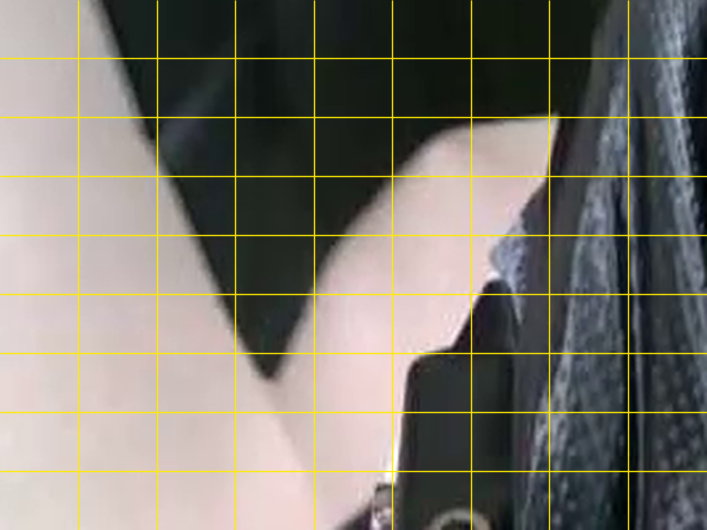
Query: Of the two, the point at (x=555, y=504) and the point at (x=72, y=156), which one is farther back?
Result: the point at (x=72, y=156)
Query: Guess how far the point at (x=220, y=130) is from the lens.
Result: roughly 15.8 inches
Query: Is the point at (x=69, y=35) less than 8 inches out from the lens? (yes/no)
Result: no
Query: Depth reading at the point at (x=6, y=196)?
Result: roughly 16.7 inches
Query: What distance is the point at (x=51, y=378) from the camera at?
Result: roughly 18.2 inches
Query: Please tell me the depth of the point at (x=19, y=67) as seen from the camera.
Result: roughly 16.1 inches
